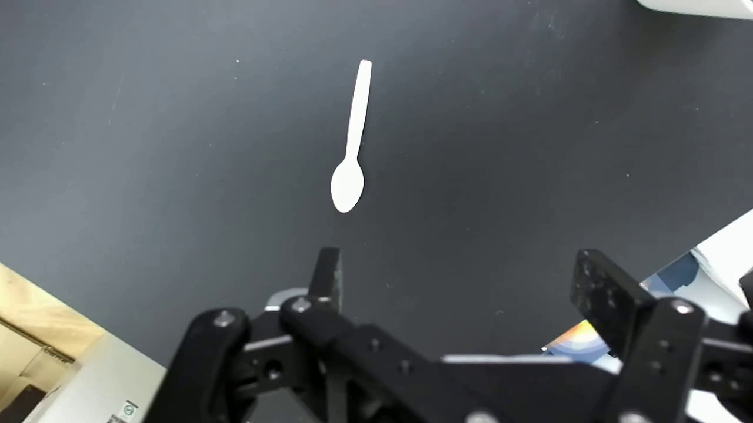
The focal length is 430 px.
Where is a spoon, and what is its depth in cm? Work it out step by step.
Position in the image: (347, 184)
Edge pixels: (340, 211), (369, 90)
Apparent size = sqrt((369 - 340)**2 + (211 - 90)**2) = 124 px
Real size ~ 12.6 cm
Depth = focal length * real size / apparent size = 430 * 12.6 / 124 = 43.7 cm
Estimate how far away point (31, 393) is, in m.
1.56
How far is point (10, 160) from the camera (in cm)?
42.5
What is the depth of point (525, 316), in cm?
51.3
